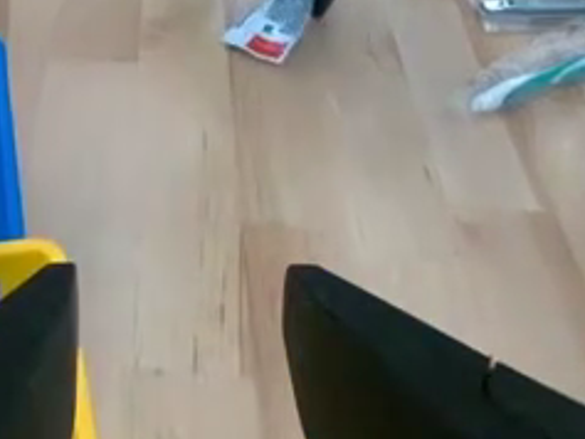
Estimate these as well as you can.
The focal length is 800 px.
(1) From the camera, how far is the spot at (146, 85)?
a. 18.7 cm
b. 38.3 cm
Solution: b.
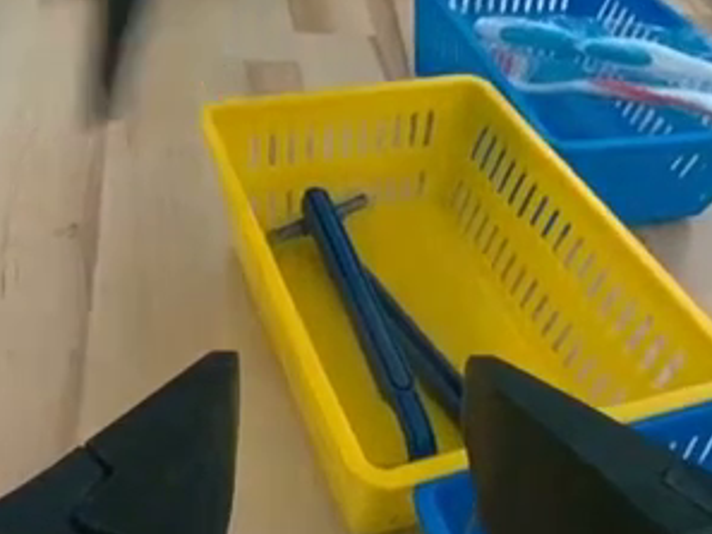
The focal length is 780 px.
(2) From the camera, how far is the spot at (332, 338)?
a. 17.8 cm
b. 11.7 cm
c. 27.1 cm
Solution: c.
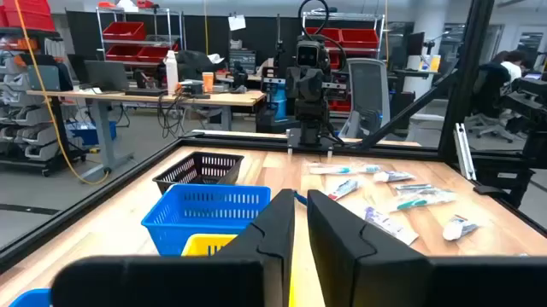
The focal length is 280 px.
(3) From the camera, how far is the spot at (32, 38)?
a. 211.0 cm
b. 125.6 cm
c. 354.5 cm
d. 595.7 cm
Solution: a.
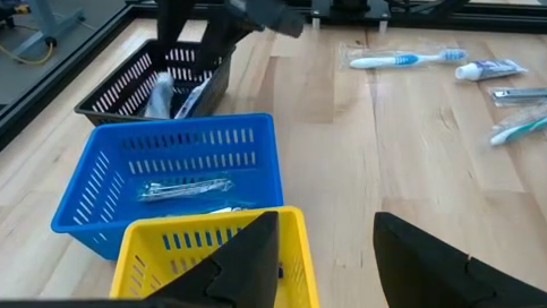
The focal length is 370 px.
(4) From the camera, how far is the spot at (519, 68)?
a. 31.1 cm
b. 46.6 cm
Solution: b.
